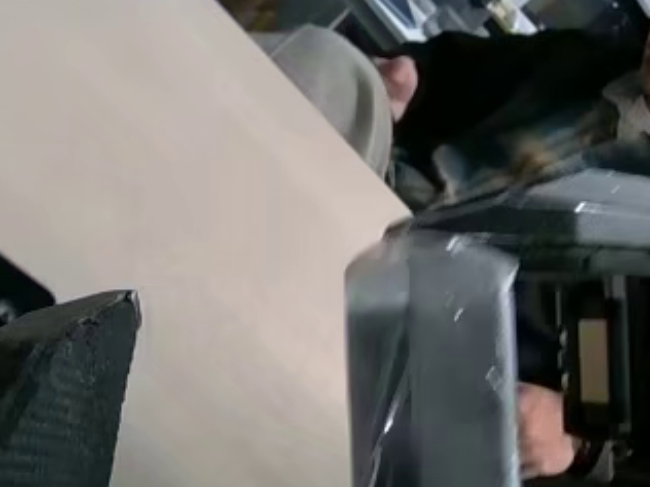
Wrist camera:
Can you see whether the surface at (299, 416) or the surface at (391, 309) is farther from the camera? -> Looks like the surface at (299, 416).
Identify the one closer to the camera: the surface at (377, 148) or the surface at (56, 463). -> The surface at (56, 463) is nearer the lens.
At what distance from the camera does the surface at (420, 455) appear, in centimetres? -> The surface at (420, 455) sits about 10.2cm away.
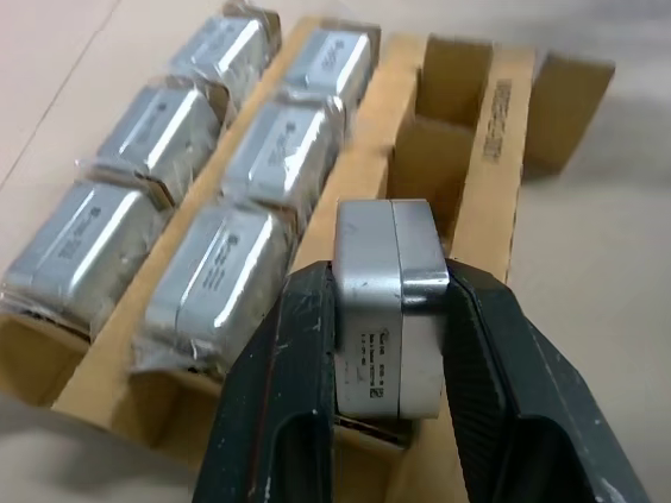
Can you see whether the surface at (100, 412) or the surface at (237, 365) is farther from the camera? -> Looks like the surface at (100, 412).
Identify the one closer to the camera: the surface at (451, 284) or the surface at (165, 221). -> The surface at (451, 284) is nearer the lens.
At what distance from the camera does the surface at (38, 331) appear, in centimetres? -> The surface at (38, 331) sits about 13.8cm away.
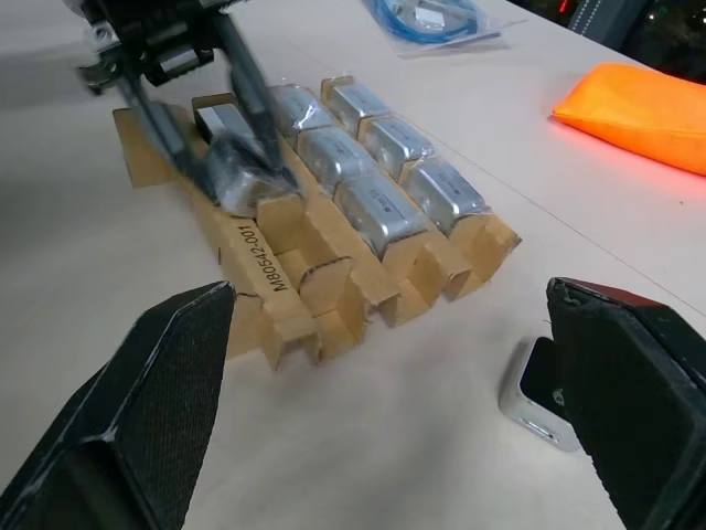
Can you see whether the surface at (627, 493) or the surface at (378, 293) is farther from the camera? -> Looks like the surface at (378, 293).
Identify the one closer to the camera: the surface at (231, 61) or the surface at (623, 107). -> The surface at (231, 61) is nearer the lens.
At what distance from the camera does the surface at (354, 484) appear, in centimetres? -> The surface at (354, 484) sits about 18.2cm away.
